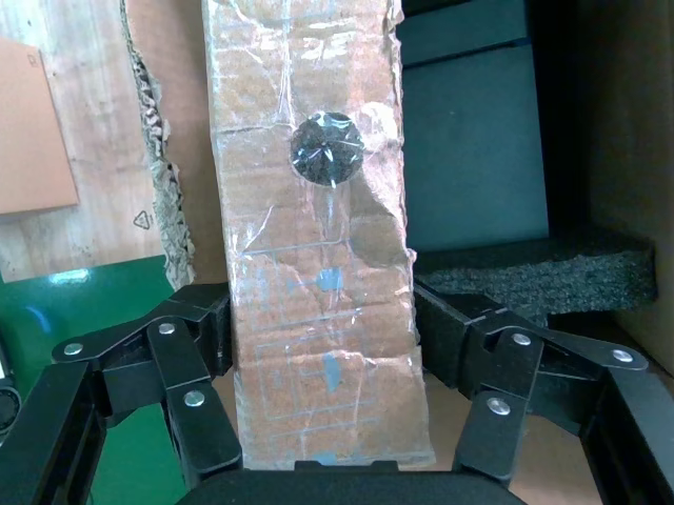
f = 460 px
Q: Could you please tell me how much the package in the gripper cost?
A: I'm sorry, but I can't tell its price from the photo.
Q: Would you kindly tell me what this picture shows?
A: It shows a black robotic-style gripper holding a cardboard package wrapped in clear plastic or tape above an open cardboard box.
Q: Pixel (271, 392) and pixel (419, 69): how much farther off is the second one? I need it in cm. Just the number.
A: 29.1
Q: the depth at pixel (83, 119)? I need it in cm. Just the number.
A: 106.2
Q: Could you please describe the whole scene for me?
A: A black two-fingered gripper is holding a worn brown cardboard package covered in clear, shiny plastic or tape, with a dark round mark on it. Behind it, on the right, is the inside of a cardboard box with dark flat pieces and a block that looks like foam. On the left are a torn cardboard edge, a plain brown box on a light wood-like surface, and a glossy green area.
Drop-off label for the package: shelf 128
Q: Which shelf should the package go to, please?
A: The package should go to shelf 128.
Q: Tell me how far into the scene the taped box at (318, 210) sits, measured from the camera. I need it in cm. Just the number.
A: 12.8
